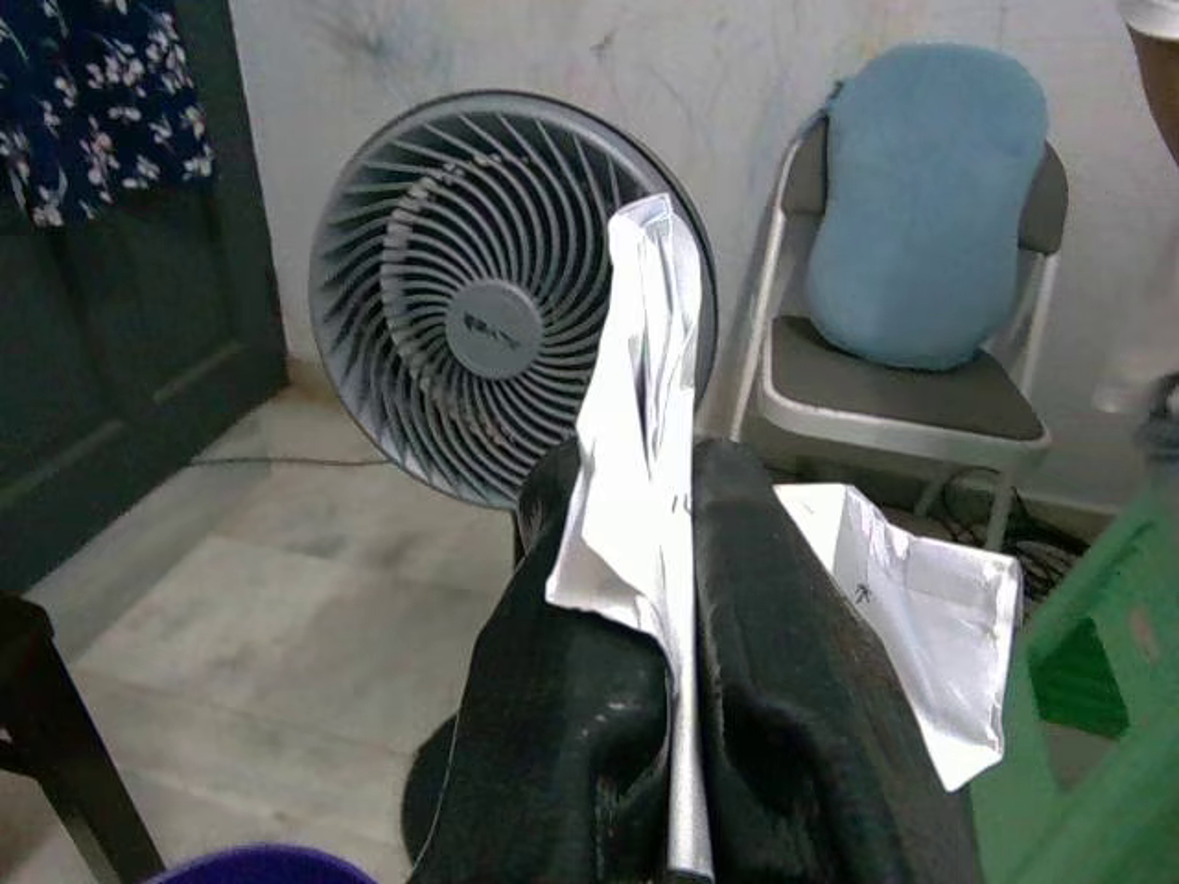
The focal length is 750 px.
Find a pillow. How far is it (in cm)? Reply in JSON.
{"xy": [940, 127], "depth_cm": 98.5}
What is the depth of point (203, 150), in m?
1.114
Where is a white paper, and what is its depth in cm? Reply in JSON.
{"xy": [623, 560], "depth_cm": 6.3}
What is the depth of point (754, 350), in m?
1.185
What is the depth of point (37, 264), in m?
1.002
